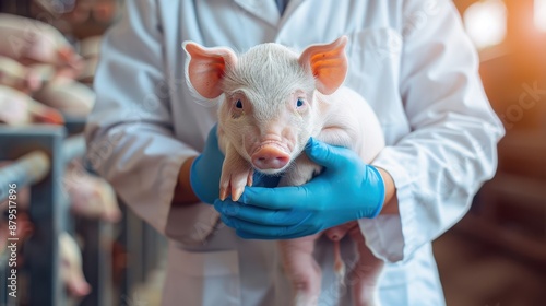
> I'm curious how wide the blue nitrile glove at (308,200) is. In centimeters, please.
10.4 cm
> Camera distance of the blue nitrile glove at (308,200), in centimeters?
103.5 cm
